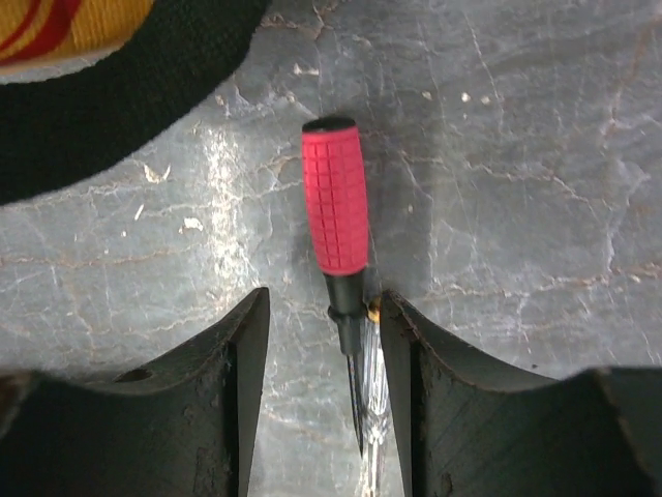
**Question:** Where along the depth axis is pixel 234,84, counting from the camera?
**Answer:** 149 mm.

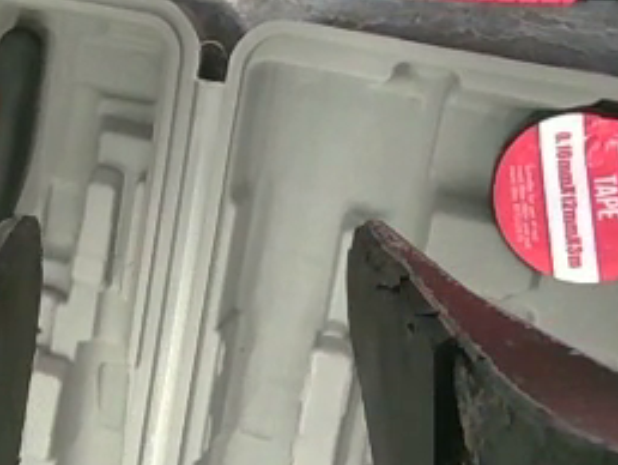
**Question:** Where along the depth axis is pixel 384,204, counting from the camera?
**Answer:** 266 mm.

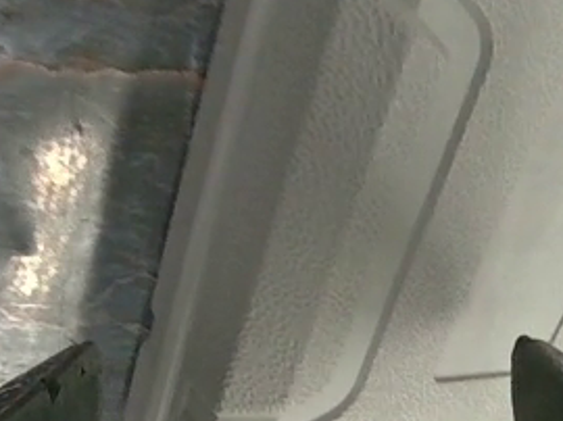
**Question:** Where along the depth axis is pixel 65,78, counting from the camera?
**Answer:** 150 mm.

